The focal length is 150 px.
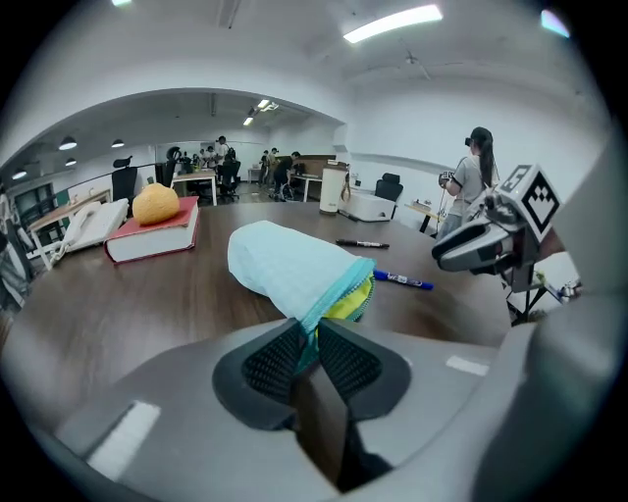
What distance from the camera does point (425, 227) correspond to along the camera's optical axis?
1.751 metres

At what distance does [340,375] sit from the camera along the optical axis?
0.263 ft

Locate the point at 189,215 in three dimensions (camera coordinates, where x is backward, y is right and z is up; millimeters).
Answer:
(-244, -242, 66)

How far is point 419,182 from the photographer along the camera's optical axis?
2092 mm

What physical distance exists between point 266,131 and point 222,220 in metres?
6.791

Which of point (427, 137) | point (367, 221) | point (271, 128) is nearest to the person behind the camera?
point (367, 221)

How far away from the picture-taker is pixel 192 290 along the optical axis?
0.509 ft

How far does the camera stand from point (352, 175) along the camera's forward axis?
10.207ft

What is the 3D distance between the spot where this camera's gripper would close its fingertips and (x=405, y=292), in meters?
0.176

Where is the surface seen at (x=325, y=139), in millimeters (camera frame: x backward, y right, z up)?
(-3456, 410, 2944)

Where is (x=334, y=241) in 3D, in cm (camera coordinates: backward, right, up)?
(-33.8, 5.6, 1.5)

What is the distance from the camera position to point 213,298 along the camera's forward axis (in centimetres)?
15.3

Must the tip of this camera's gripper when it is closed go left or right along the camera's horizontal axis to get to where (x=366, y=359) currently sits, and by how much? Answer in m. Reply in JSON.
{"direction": "right", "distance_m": 0.020}

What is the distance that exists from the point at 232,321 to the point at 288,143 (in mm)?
5924

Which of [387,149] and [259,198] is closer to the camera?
[387,149]

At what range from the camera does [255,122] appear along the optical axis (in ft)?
15.014

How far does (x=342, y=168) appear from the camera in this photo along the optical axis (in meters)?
0.456

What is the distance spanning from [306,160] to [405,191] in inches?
124.89

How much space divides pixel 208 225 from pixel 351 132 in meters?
3.758

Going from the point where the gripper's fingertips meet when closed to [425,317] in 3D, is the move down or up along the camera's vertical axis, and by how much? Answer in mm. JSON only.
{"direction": "down", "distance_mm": 43}

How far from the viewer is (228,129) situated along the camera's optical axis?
4.223m

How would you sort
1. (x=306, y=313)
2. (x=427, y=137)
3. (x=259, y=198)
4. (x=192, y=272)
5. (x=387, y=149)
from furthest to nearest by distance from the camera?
(x=259, y=198) → (x=387, y=149) → (x=427, y=137) → (x=192, y=272) → (x=306, y=313)

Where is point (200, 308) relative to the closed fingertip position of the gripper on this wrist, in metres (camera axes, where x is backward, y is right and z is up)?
(-0.028, -0.132, -0.015)

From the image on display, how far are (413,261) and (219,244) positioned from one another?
423 mm

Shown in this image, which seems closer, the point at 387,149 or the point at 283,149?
the point at 387,149

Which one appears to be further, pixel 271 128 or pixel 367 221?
pixel 271 128

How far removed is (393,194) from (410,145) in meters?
0.954
